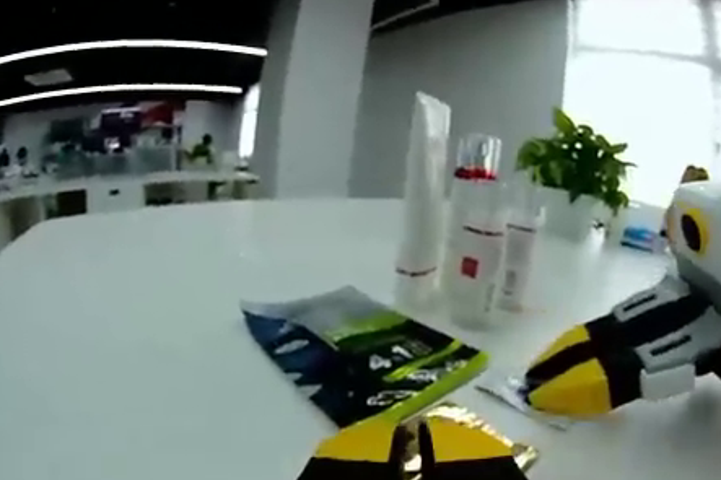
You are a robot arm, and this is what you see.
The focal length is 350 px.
How far from the camera would you say the potted plant is (cm)?
Around 86 cm
In the real world, how long is the white tube @ 417,264 (cm)?
Around 18 cm
Pick the nearer of the gold foil packet and the white tube @ 417,264.
The gold foil packet
Tell me if the white tube @ 417,264 is wider than 1 cm.
Yes
In three-dimensional space, how far apart are the gold foil packet @ 446,410 and the white tube @ 417,264 (cm)?
Around 15 cm
